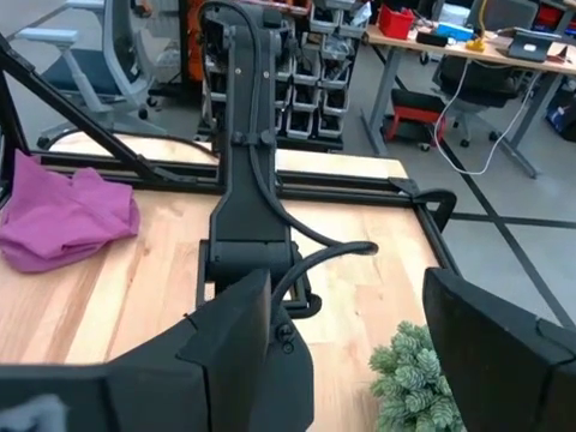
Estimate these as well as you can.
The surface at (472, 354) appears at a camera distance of 8 centimeters.
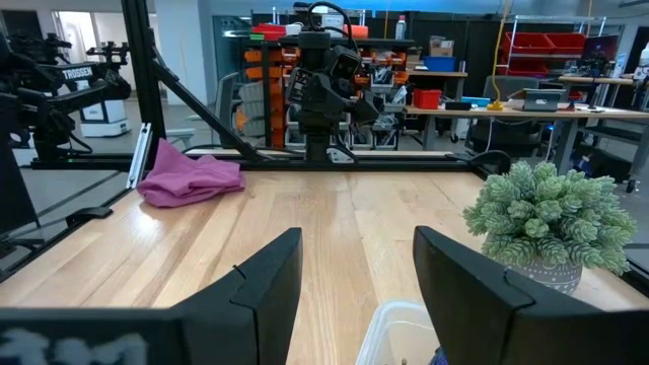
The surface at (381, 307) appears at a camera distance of 26 centimeters.
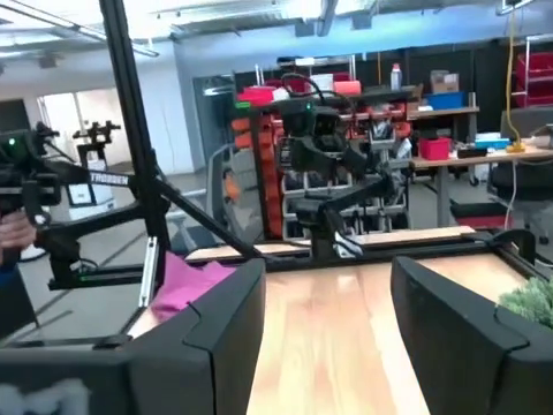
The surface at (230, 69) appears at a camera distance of 527 centimeters.
